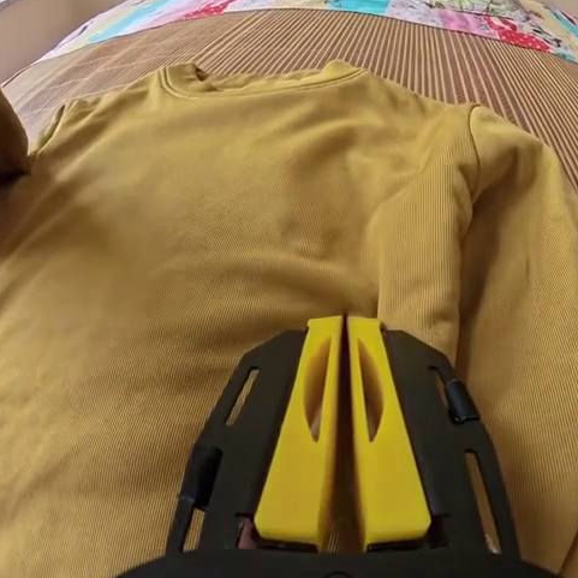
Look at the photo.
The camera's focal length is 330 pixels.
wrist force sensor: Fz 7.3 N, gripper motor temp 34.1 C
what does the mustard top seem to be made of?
It looks like a soft fabric with a fine ribbed texture.

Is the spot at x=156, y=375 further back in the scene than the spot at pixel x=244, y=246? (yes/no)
No.

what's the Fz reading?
Fz reads 7.3 N.

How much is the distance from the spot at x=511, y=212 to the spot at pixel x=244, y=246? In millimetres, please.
About 201 millimetres, straight-line.

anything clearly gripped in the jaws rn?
No, I can't see anything clearly gripped; the jaws are nearly closed and positioned over the garment.

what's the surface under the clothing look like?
It's a brown, finely striped mat that looks like it's on a bed, with a colorful patchwork fabric at the far edge.

